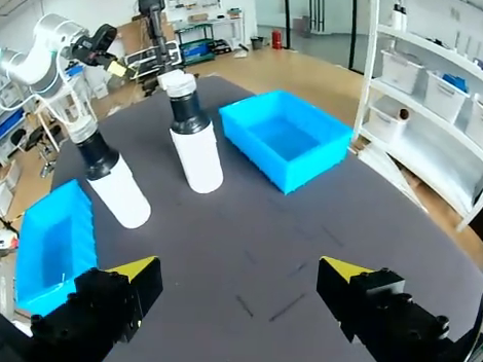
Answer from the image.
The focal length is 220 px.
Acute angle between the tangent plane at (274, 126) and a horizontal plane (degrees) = 4
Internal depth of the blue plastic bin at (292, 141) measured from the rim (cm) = 6.6
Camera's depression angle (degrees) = 46
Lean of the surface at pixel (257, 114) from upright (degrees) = 9
